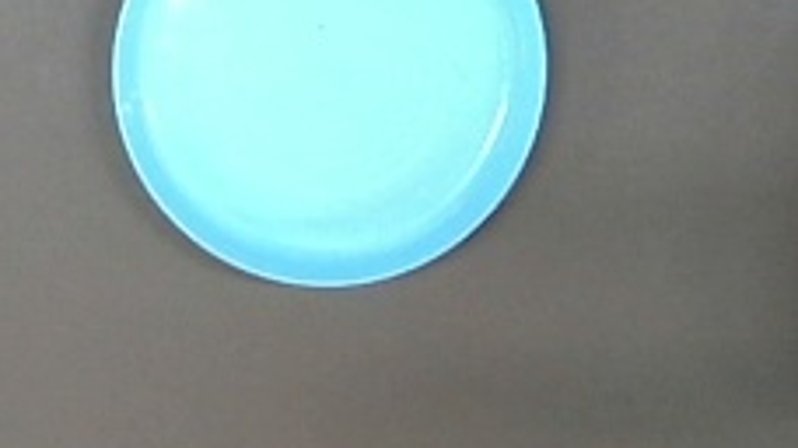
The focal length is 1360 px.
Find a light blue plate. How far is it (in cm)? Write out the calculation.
Location: (334, 40)
Opposite edges: (113, 70), (544, 70)
Apparent size = 544 − 113 = 431 px
Physical size ≈ 18.5 cm
Distance = focal length × physical size / apparent size = 1360 × 18.5 / 431 = 58.4 cm
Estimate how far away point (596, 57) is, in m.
0.594
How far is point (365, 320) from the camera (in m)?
0.617
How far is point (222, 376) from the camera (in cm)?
62.4
